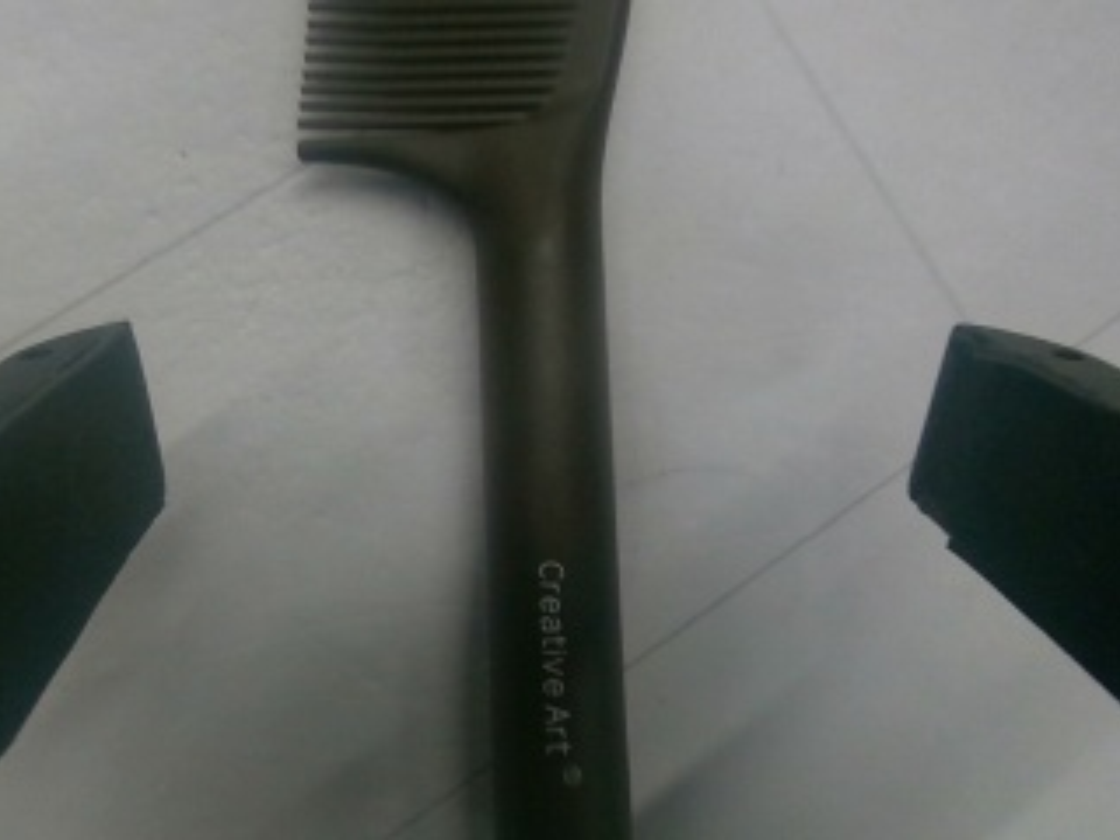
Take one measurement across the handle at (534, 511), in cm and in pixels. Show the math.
True span ≈ 1.7 cm
Edge pixels: (489, 513), (611, 509)
Apparent span = √((611 - 489)² + (513 - 509)²) = 122 px
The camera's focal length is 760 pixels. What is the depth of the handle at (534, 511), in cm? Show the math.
Depth = focal length · true span / apparent span = 760 · 1.7 / 122 = 10.6 cm
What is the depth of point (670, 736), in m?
0.120
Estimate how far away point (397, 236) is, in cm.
11.9
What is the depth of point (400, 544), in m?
0.117
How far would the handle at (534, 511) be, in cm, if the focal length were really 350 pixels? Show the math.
Depth = focal length · true span / apparent span = 350 · 1.7 / 122 = 4.9 cm
